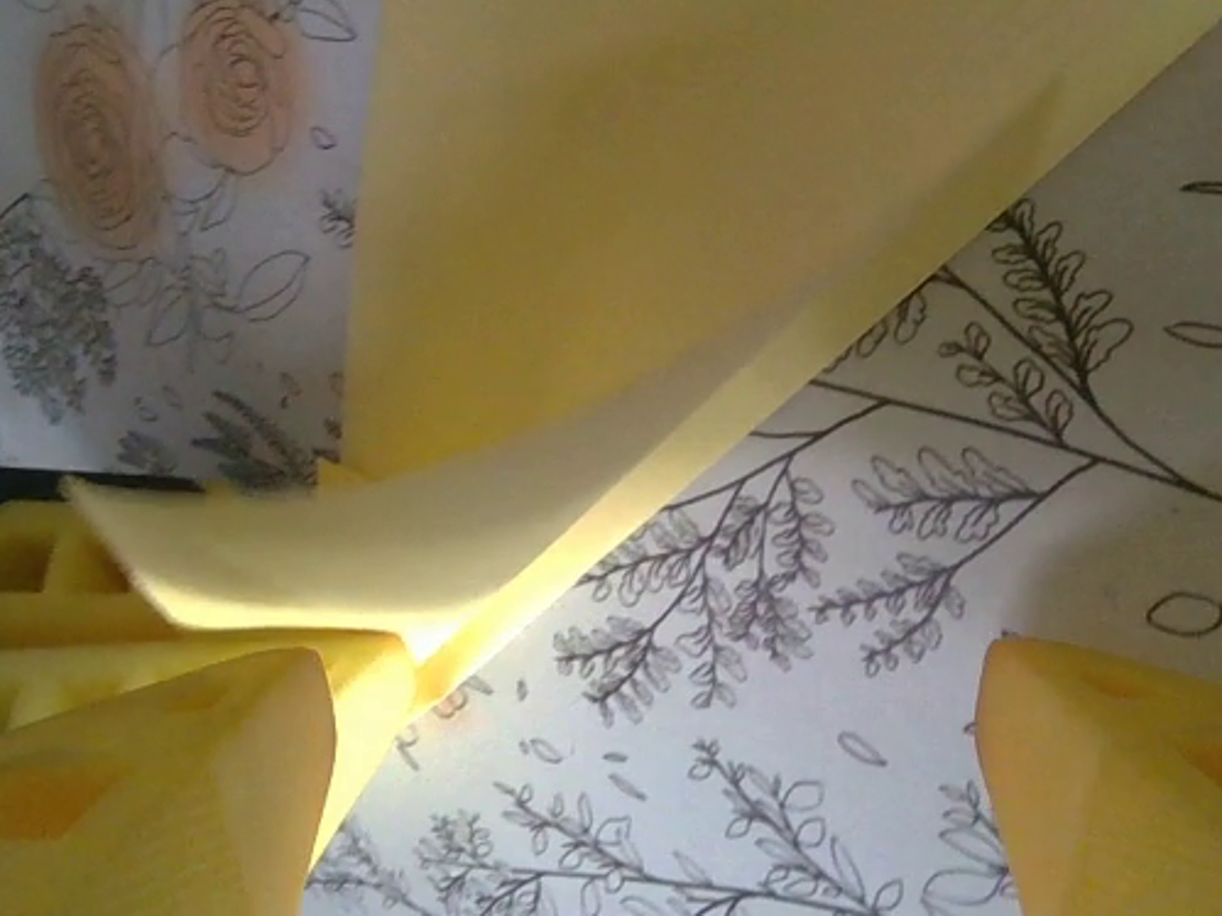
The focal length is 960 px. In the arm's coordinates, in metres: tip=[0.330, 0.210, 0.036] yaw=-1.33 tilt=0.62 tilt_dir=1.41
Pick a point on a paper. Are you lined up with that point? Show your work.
Paper: at (662, 133)
Where the gripper would land, going straight down: (761, 596)
Offset right in the image ≈ -0.009 m
Offset up in the image ≈ 0.054 m
Image right, in the arm's axes = (cos(yaw), sin(yaw)) = (cos(-1.33), sin(-1.33)) = (0.238, -0.971)
Image up, in the arm's axes = (-sin(yaw), cos(yaw)) = (0.971, 0.238)
Move = offset right × image right + offset up × image up = -0.009 × (0.238, -0.971) + 0.054 × (0.971, 0.238) = (0.050, 0.022) m
New position = tip + move = (0.330, 0.210) + (0.050, 0.022) = (0.380, 0.232) m
Distance to move = √(0.050² + 0.022²) = 0.055 m
Lined up (within 0.02 m)? 0.055 ≥ 0.02, so no
